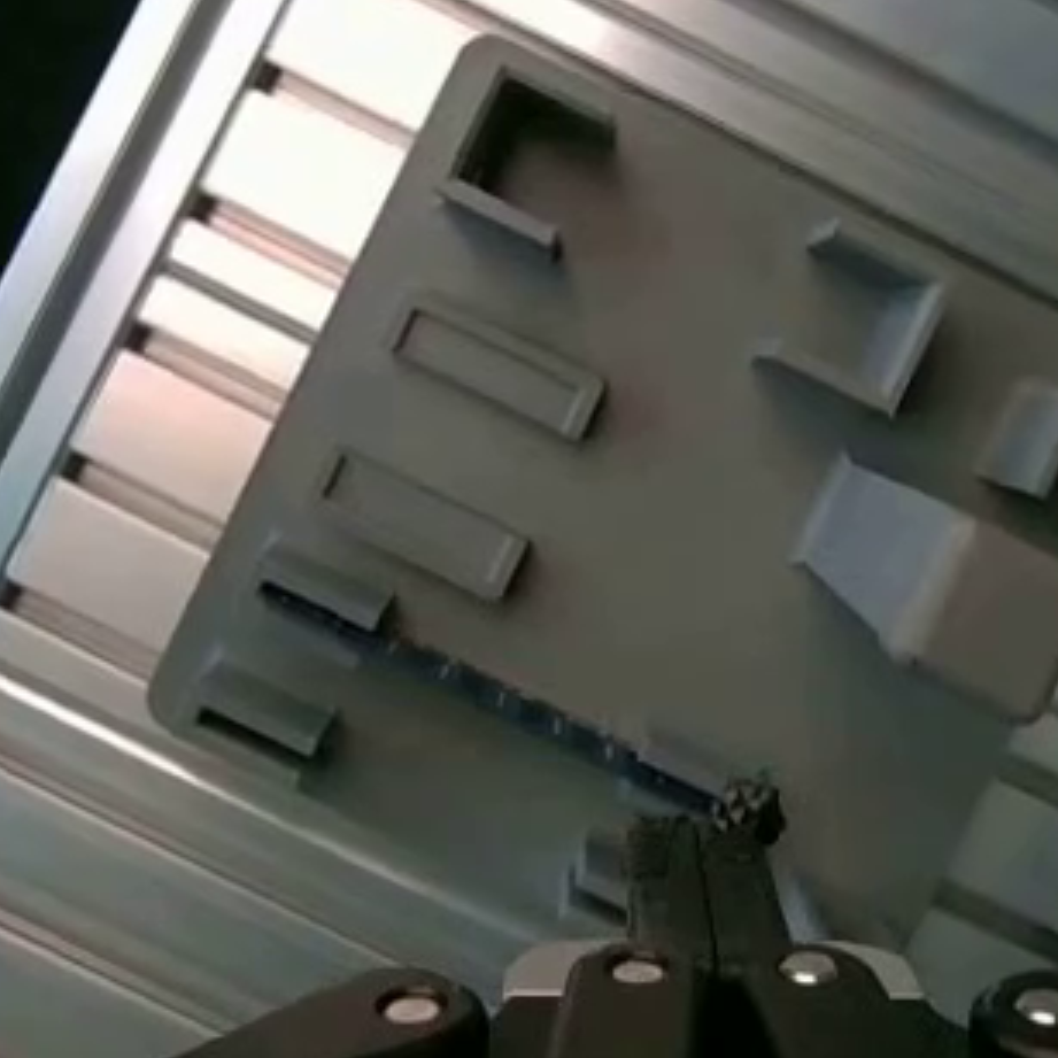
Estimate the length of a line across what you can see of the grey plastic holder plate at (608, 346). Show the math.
Real size ≈ 19.2 cm
Opposite edges: (528, 833), (841, 196)
Apparent size = √((841 - 528)² + (833 - 196)²) = 710 px
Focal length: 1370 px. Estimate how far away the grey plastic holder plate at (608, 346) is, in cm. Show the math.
Depth = focal length × real size / apparent size = 1370 × 19.2 / 710 = 37.0 cm
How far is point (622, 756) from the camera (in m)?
0.358
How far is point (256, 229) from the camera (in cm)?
37.7
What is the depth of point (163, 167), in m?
0.374
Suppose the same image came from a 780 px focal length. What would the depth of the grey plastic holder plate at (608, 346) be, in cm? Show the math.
Depth = focal length × real size / apparent size = 780 × 19.2 / 710 = 21.1 cm
